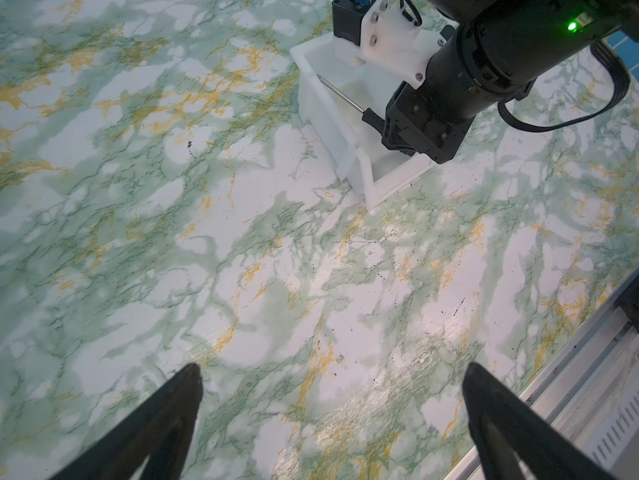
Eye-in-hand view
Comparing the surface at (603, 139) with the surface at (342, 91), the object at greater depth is the surface at (603, 139).
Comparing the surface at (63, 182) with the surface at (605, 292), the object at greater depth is the surface at (605, 292).
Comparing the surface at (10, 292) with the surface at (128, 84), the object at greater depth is the surface at (128, 84).
